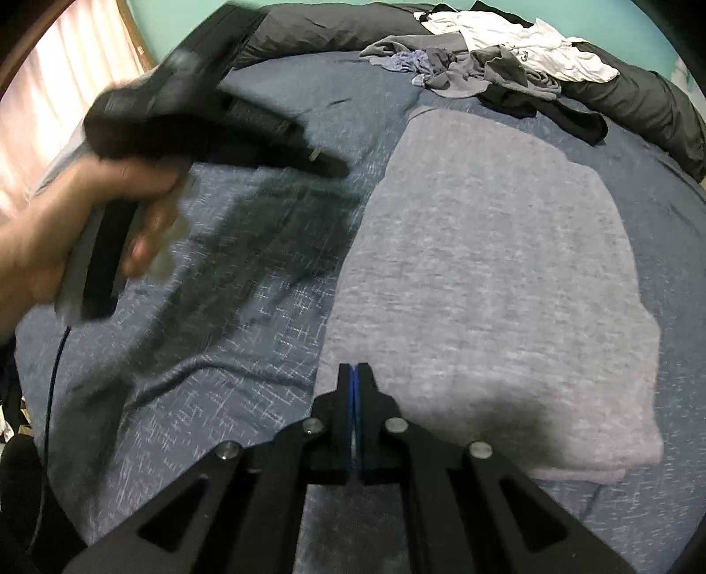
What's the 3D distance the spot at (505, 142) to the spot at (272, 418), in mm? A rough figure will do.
321 mm
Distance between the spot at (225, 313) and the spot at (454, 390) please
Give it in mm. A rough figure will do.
177 mm
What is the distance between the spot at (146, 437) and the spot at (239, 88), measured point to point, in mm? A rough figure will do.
785 mm
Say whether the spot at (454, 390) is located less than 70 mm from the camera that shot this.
no
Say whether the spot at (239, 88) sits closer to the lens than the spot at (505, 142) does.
no
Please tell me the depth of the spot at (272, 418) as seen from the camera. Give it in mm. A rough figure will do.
159 mm
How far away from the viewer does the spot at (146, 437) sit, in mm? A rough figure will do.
153 mm
